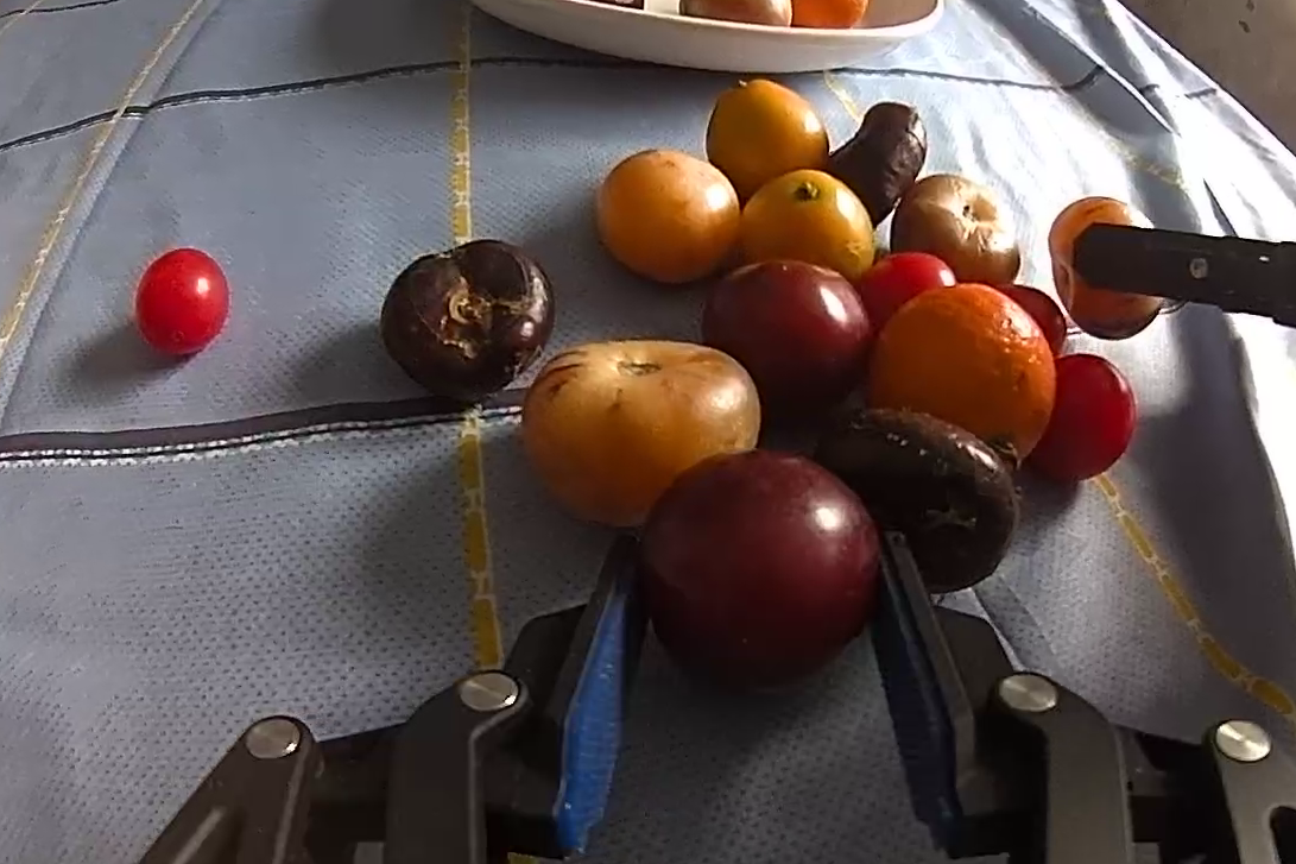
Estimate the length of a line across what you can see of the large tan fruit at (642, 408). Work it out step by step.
Actual size ≈ 4.3 cm
Opposite edges: (540, 479), (723, 353)
Apparent size = sqrt((723 - 540)^2 + (479 - 353)^2) = 222 px
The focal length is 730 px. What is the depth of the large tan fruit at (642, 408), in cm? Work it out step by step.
Distance = focal length * actual size / apparent size = 730 * 4.3 / 222 = 14.1 cm
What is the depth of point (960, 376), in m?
0.150
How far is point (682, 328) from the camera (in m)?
0.191
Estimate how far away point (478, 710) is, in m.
0.071
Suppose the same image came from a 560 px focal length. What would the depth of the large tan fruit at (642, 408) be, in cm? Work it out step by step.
Distance = focal length * actual size / apparent size = 560 * 4.3 / 222 = 10.8 cm
